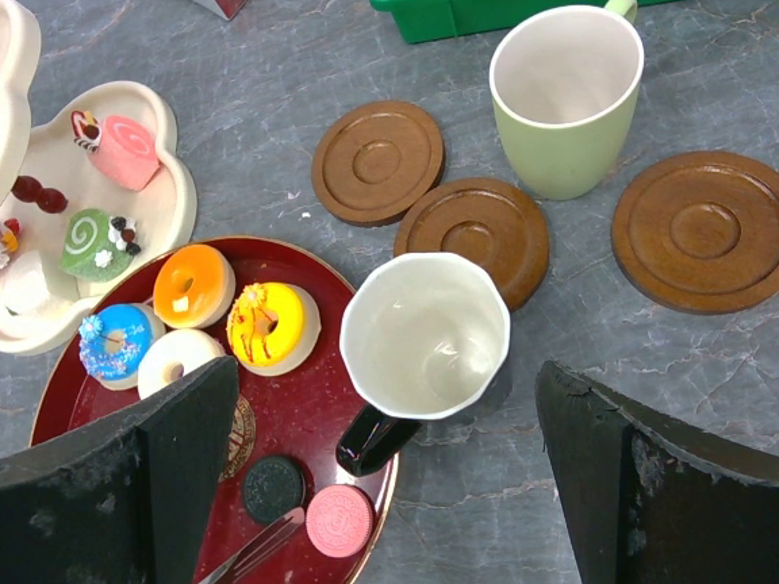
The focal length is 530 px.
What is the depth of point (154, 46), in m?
0.558
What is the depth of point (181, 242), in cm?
45.2
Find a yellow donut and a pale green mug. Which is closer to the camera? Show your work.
Yellow donut: at (268, 314), depth: about 37.7 cm
Pale green mug: at (565, 70), depth: about 33.4 cm
Compare the depths: 33.4 < 37.7
Closer to the camera: pale green mug
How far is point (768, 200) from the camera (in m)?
0.321
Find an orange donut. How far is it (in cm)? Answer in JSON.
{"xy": [194, 289], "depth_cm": 39.9}
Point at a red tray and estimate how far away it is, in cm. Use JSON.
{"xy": [299, 414], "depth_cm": 37.7}
